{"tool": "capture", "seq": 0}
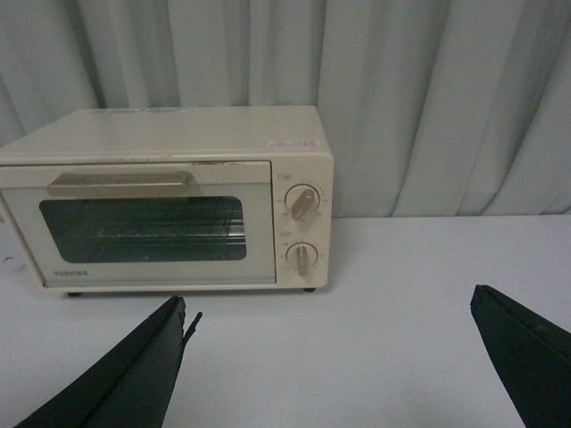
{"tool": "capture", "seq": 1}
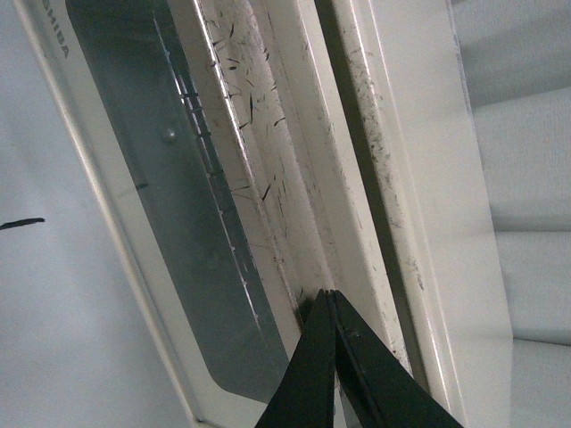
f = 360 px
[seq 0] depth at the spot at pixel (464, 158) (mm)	512
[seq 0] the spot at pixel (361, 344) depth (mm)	398
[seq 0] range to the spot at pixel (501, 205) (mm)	579
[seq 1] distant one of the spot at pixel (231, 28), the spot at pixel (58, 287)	spot at pixel (58, 287)
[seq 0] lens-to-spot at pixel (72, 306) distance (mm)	440
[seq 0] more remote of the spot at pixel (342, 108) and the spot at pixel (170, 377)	spot at pixel (342, 108)
